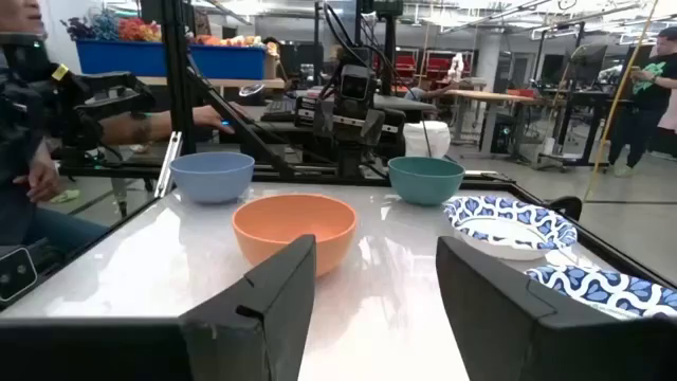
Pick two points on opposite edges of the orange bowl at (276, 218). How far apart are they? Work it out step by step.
True size ≈ 15.8 cm
Edge pixels: (233, 220), (351, 240)
Apparent size = √((351 − 233)² + (240 − 220)²) = 120 px
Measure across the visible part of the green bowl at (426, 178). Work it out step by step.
True size ≈ 13.5 cm
Edge pixels: (390, 178), (459, 184)
Apparent size = √((459 − 390)² + (184 − 178)²) = 69 px
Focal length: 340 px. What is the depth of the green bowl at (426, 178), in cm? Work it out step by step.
Distance = focal length × true size ÷ apparent size = 340 × 13.5 ÷ 69 = 66.5 cm
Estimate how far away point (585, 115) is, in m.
3.758
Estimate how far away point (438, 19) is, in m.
4.530
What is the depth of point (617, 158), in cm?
354.6
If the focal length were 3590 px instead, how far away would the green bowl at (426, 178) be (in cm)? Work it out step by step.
Distance = focal length × true size ÷ apparent size = 3590 × 13.5 ÷ 69 = 702.4 cm
